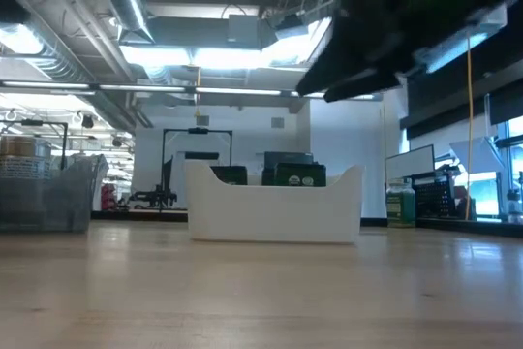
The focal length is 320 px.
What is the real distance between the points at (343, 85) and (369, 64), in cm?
11.3
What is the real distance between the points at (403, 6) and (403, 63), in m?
0.093
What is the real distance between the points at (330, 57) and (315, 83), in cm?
2.6
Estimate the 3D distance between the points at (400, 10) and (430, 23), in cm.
2.6
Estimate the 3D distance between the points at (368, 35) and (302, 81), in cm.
9.2
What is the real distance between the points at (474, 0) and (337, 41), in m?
0.095
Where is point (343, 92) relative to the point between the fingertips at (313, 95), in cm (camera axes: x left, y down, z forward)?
-3.7, -0.7, 1.3
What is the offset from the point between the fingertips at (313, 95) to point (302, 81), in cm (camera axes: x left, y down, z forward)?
2.0, -0.4, -3.5
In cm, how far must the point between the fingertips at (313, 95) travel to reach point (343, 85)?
4.2
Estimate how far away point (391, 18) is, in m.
0.206
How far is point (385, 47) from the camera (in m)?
0.220
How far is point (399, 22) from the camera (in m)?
0.209
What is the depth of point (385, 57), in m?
0.237
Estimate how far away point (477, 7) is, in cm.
23.0
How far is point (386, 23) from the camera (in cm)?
20.7
